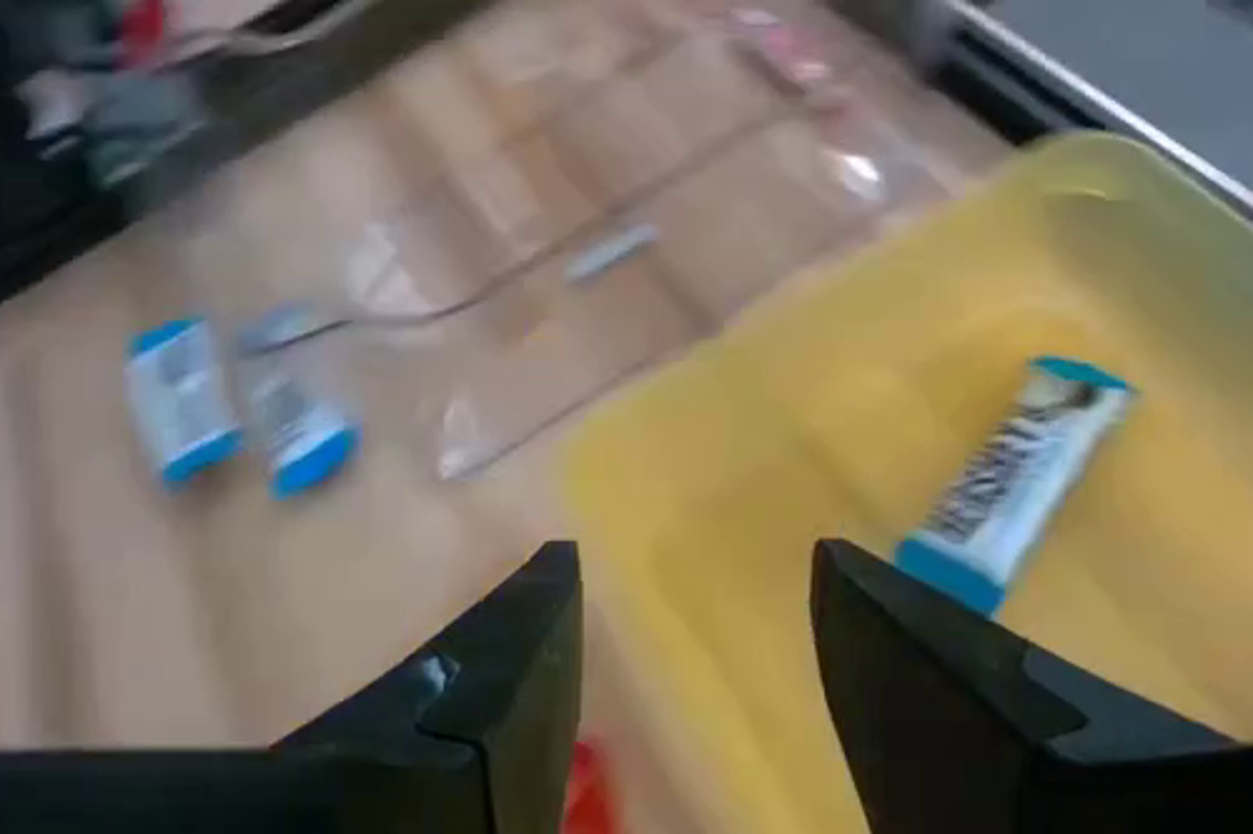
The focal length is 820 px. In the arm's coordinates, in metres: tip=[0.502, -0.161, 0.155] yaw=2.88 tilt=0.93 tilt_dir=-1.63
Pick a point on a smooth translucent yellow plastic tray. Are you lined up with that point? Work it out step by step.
Smooth translucent yellow plastic tray: at (1231, 579)
Spot straight below the gripper: (812, 770)
Offset right in the image: about 0.122 m
Offset up in the image: about 0.044 m
Image right, in the arm's axes = (cos(yaw), sin(yaw)) = (cos(2.88), sin(2.88)) = (-0.966, 0.259)
Image up, in the arm's axes = (-sin(yaw), cos(yaw)) = (-0.259, -0.966)
Move = offset right * image right + offset up * image up = 0.122 * (-0.966, 0.259) + 0.044 * (-0.259, -0.966) = (-0.129, -0.011) m
New position = tip + move = (0.502, -0.161) + (-0.129, -0.011) = (0.373, -0.172) m
Length of the move = sqrt((-0.129)^2 + (-0.011)^2) = 0.129 m
Lined up (within 0.02 m)? 0.129 >= 0.02, so no
